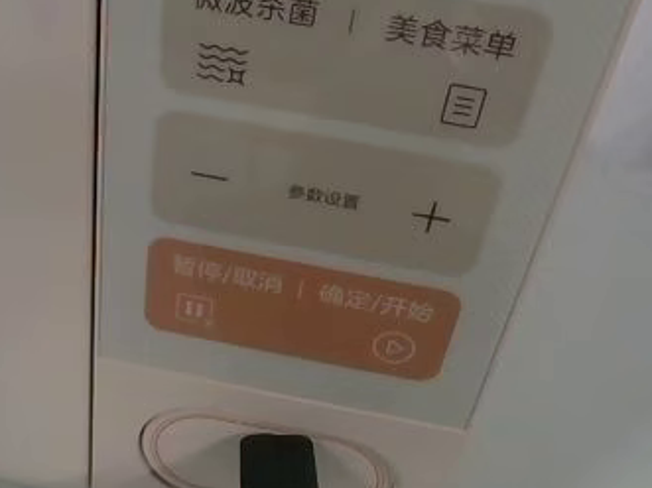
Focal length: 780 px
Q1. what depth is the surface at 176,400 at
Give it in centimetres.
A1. It's 16.7 centimetres away.

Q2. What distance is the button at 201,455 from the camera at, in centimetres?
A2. It's roughly 17.6 centimetres from the lens.

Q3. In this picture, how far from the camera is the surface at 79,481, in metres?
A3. Somewhere near 0.188 metres.

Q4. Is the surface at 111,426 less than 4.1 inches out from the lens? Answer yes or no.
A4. No

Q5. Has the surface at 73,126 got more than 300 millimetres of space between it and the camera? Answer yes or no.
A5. No

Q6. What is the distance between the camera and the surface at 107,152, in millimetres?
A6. I'd say 133 millimetres.

